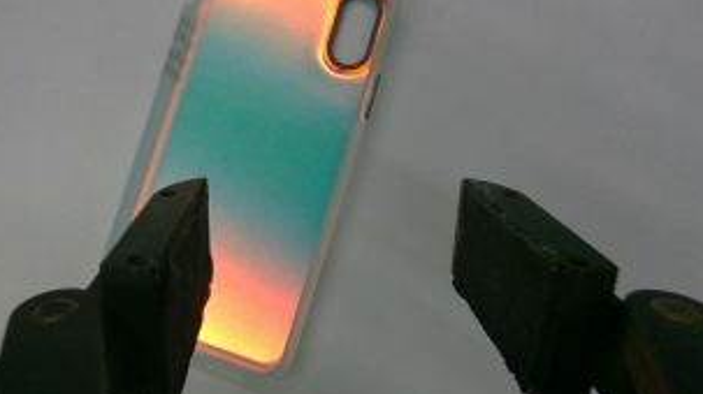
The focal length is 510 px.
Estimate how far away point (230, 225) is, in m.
0.181
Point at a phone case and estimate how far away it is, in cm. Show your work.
Position in the image: (277, 151)
Edges: (148, 124), (347, 185)
Apparent size = √((347 - 148)² + (185 - 124)²) = 208 px
Actual size ≈ 7.7 cm
Distance from the camera = focal length · actual size / apparent size = 510 · 7.7 / 208 = 18.9 cm
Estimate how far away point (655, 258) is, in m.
0.161
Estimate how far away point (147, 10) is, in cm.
19.2
